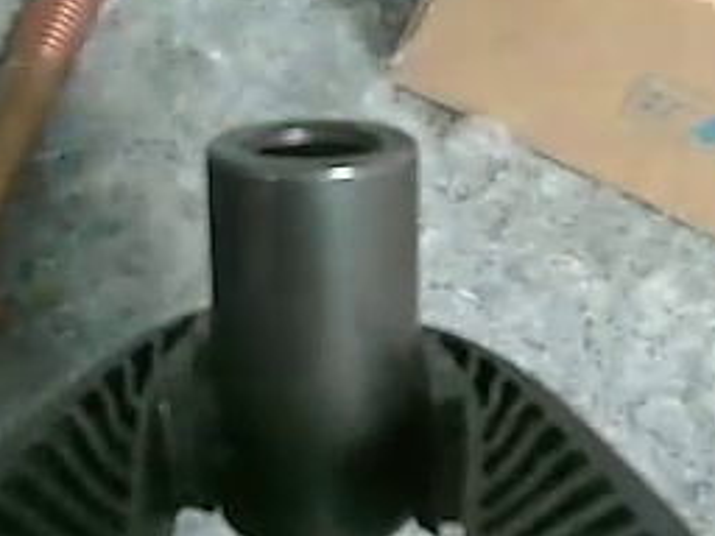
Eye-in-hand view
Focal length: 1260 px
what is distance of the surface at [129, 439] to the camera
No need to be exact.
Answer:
11 cm
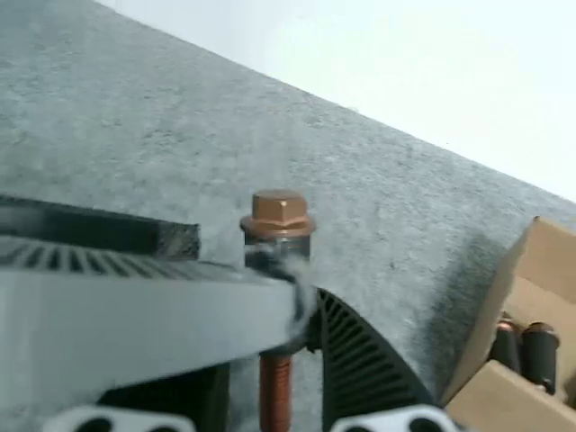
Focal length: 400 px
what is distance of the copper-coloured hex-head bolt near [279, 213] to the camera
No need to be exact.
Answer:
10 cm
